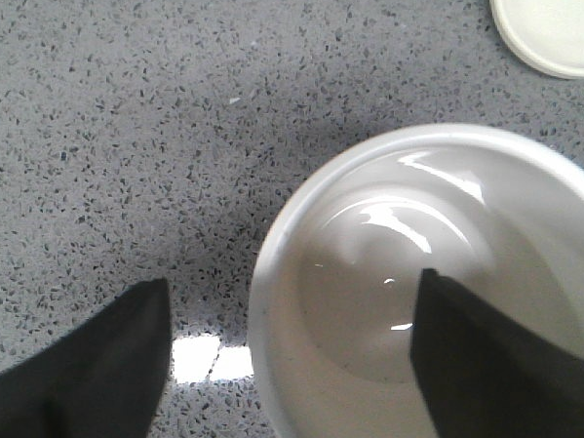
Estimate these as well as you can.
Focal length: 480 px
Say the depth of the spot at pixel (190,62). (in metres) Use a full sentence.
The spot at pixel (190,62) lies at roughly 0.202 m from the camera.

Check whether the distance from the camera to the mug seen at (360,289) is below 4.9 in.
no

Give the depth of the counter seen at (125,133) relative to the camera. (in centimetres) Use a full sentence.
In this image, the depth of the counter seen at (125,133) is roughly 20.2 cm.

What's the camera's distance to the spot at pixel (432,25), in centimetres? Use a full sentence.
The distance between the lens and the spot at pixel (432,25) is 19.9 cm.

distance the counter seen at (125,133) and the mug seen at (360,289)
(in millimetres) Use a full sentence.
distance from the counter seen at (125,133) to the mug seen at (360,289) is roughly 118 mm

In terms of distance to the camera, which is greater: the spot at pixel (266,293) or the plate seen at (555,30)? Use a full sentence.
Ranking the spot at pixel (266,293) and the plate seen at (555,30) by depth, the farther comes out as the plate seen at (555,30).

